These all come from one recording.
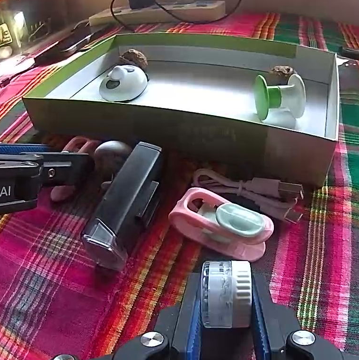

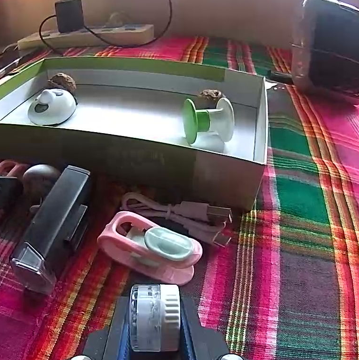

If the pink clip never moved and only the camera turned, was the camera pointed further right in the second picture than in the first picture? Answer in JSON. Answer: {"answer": "yes"}
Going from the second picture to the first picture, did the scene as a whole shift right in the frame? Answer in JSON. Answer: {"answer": "yes"}
